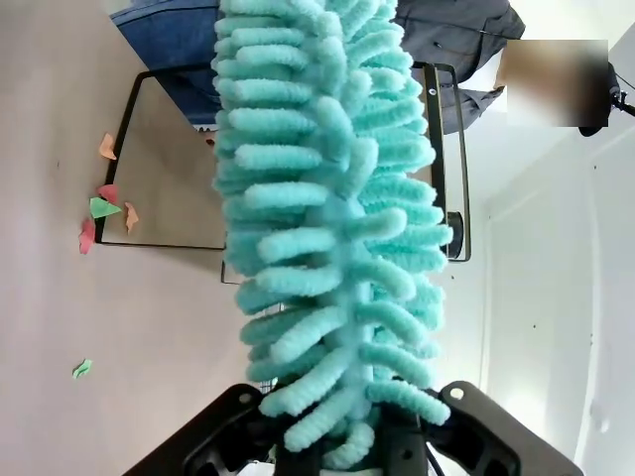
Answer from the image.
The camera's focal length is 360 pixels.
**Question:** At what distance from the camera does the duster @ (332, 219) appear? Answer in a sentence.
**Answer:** From the viewpoint of this photo, the duster @ (332, 219) is 10.6 cm away.

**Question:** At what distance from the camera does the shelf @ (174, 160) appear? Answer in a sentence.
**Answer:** From the viewpoint of this photo, the shelf @ (174, 160) is 48.4 cm away.

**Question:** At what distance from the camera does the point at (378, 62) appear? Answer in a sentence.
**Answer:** From the viewpoint of this photo, the point at (378, 62) is 11.7 cm away.

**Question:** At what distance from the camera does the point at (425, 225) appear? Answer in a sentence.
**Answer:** From the viewpoint of this photo, the point at (425, 225) is 11.9 cm away.

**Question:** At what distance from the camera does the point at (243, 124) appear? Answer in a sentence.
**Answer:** From the viewpoint of this photo, the point at (243, 124) is 10.3 cm away.

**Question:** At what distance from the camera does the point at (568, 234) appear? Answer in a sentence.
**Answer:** From the viewpoint of this photo, the point at (568, 234) is 216.6 cm away.

